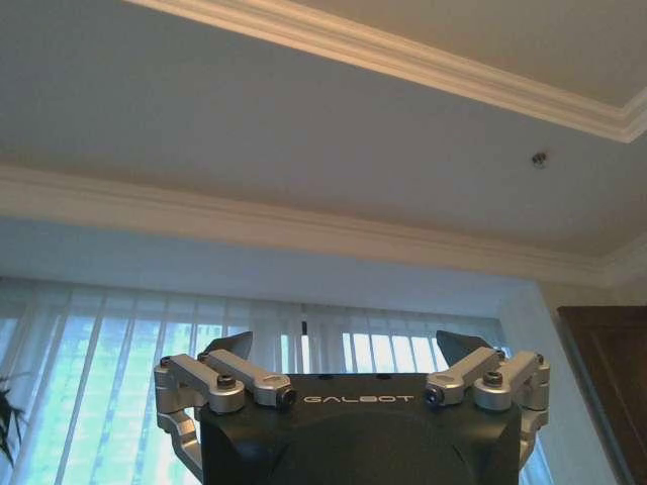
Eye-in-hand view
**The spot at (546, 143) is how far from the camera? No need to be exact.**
184cm

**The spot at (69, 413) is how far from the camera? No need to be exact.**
212cm

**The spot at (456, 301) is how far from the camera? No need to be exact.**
283cm

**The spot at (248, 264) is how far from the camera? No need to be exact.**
220cm

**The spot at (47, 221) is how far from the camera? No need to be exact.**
176cm

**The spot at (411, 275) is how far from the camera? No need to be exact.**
241cm

